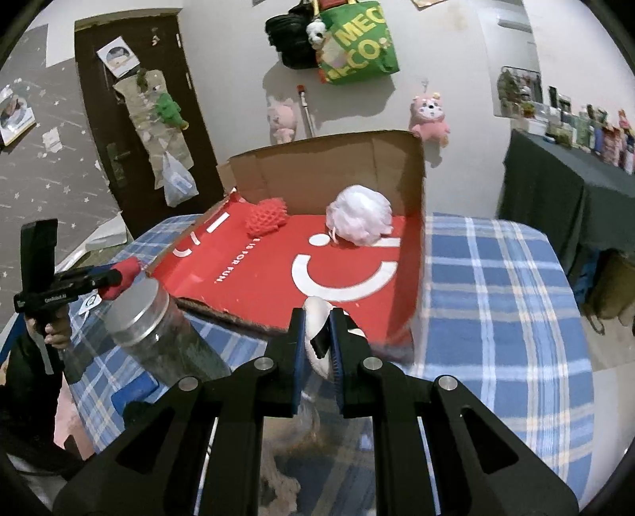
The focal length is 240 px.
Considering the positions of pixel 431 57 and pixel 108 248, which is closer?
pixel 431 57

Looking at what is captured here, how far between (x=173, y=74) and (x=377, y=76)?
1310mm

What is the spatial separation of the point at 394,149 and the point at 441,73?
36.46 inches

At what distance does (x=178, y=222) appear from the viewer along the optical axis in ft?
2.069

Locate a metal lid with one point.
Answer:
(137, 311)

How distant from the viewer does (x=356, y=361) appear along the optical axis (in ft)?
0.272

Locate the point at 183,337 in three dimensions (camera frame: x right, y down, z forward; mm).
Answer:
(-95, 61, 151)

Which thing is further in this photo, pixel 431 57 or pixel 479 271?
pixel 431 57

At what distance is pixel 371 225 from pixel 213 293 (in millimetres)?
236

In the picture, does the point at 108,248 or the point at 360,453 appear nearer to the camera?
the point at 360,453

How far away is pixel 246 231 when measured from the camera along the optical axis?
445 millimetres

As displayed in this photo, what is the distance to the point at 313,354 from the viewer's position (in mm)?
109

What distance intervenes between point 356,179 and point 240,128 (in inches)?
52.68

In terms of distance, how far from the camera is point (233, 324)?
263 mm

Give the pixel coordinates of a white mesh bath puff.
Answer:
[358, 213]

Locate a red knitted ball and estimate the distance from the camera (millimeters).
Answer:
(266, 215), 410 millimeters

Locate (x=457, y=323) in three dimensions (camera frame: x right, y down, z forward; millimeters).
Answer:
(137, 68, 202)

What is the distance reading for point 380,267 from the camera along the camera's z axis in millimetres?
293

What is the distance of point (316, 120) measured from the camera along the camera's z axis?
46.51 inches

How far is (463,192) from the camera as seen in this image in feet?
3.567
